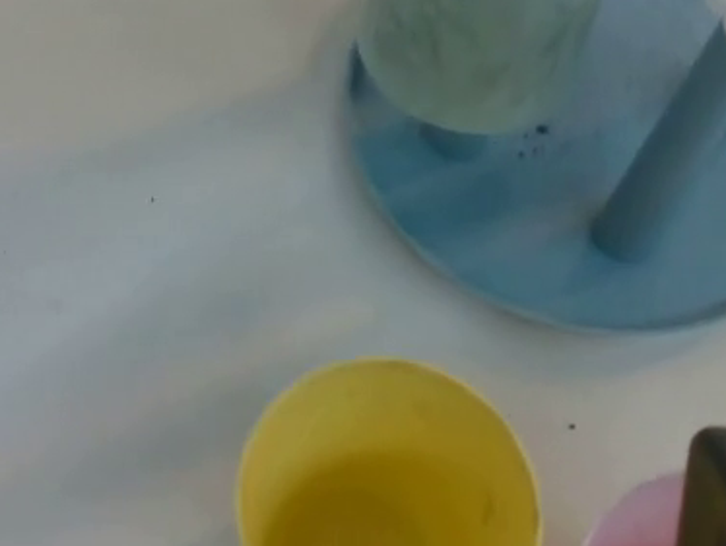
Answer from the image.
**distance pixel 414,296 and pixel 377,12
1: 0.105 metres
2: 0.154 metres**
1

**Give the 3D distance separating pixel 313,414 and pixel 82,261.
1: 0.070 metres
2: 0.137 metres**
2

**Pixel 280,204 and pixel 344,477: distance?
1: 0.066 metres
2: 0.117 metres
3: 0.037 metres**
2

